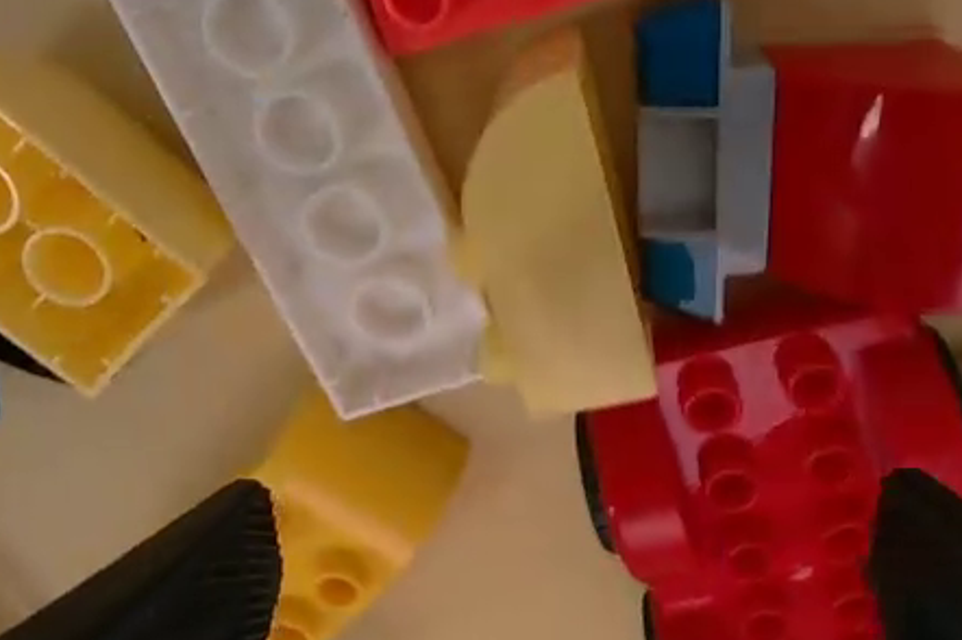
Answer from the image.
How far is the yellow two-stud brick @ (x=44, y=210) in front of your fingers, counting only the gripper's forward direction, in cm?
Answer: around 4 cm
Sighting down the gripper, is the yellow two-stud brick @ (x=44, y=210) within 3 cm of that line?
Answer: nope
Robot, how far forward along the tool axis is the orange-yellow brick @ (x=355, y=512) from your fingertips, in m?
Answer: around 0.04 m
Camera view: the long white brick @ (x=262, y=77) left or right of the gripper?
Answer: left
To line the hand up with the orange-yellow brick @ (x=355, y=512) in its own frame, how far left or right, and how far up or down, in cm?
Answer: 4 cm to the left / 4 cm down
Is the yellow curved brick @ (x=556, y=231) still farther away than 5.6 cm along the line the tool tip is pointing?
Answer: nope
